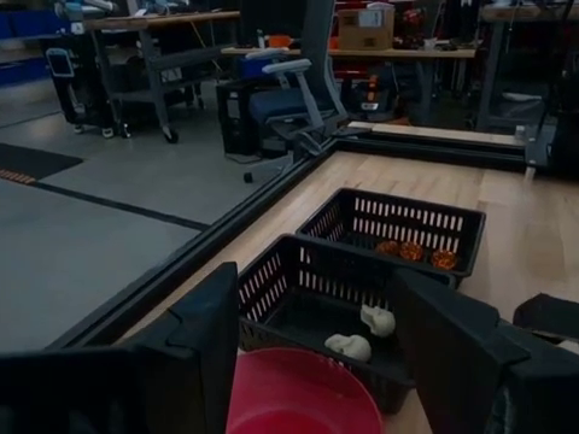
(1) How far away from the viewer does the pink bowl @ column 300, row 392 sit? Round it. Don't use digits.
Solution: twenty-five centimetres
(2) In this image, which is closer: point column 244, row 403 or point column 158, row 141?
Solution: point column 244, row 403
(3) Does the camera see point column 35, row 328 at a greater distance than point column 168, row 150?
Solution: nope
